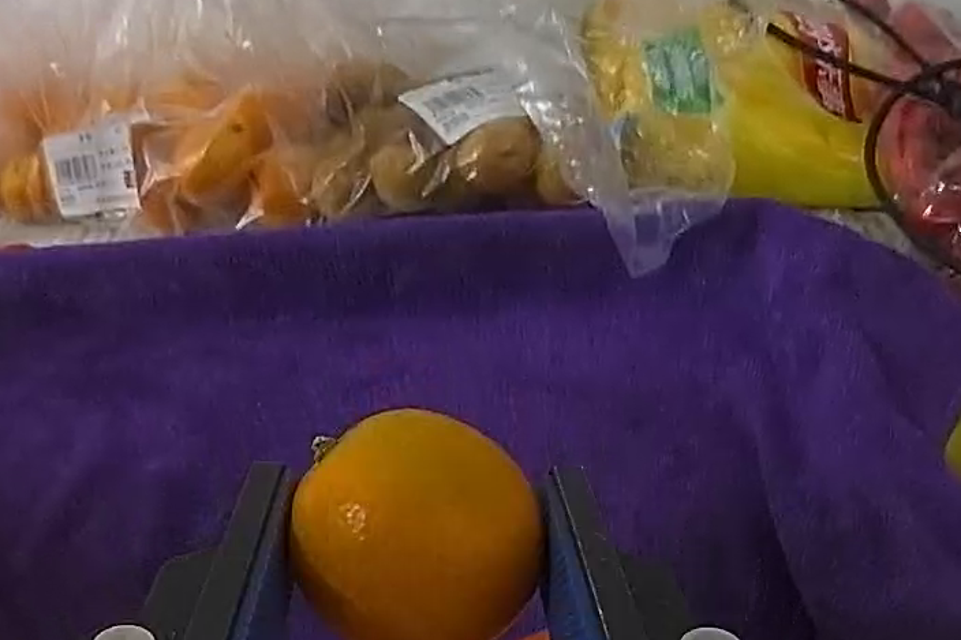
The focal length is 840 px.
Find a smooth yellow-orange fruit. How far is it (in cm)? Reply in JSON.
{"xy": [412, 526], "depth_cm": 9.8}
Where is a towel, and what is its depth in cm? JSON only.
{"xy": [754, 408], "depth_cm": 21.7}
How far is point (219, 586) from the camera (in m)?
0.088
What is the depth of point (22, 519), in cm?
22.9
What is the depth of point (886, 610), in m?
0.141
